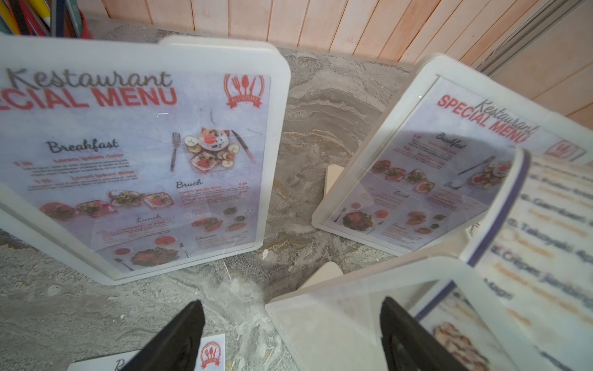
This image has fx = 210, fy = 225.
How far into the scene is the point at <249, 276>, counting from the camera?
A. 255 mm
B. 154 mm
A. 255 mm
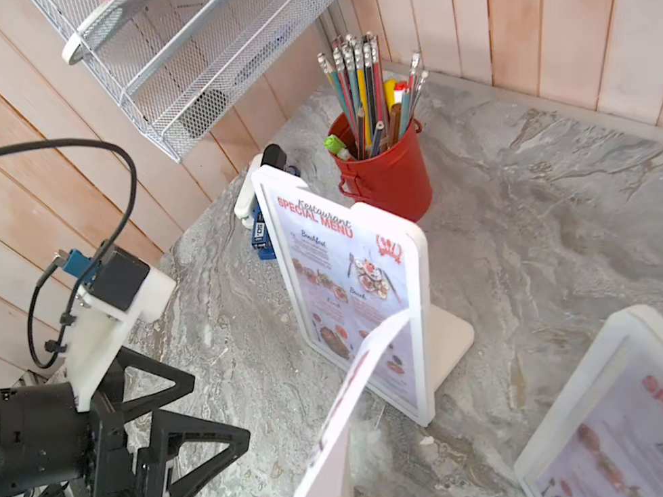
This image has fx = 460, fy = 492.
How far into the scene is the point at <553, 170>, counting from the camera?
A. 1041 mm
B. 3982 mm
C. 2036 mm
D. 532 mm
D. 532 mm
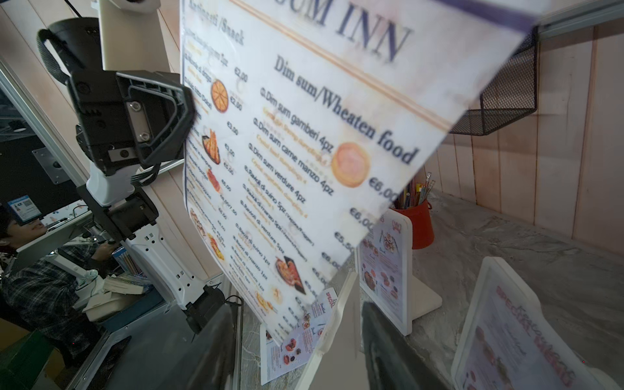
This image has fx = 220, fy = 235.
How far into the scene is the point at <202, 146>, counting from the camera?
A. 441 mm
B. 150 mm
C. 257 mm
B. 150 mm
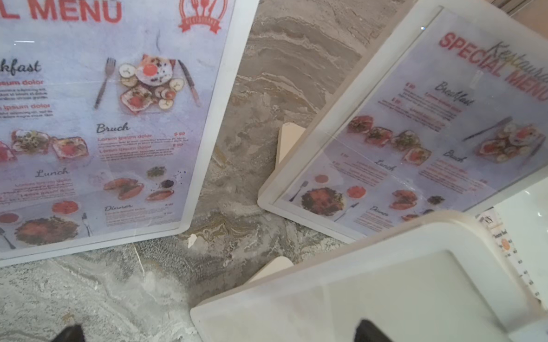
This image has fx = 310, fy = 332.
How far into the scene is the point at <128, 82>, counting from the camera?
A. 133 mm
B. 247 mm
A. 133 mm
